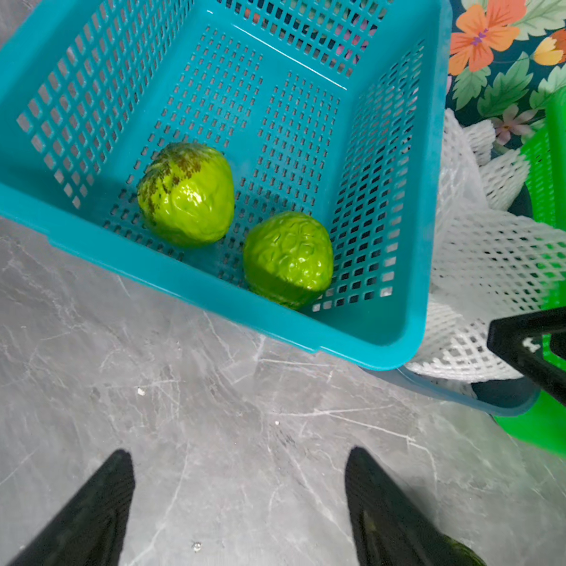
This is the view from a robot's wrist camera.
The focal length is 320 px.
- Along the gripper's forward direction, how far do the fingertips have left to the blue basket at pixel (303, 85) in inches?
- 13.8 inches
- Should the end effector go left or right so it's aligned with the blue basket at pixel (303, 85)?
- right
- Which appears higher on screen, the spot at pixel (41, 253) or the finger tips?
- the spot at pixel (41, 253)
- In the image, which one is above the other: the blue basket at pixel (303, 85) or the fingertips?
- the blue basket at pixel (303, 85)
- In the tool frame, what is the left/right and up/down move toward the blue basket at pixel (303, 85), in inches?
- right 2.6 inches; up 4.5 inches
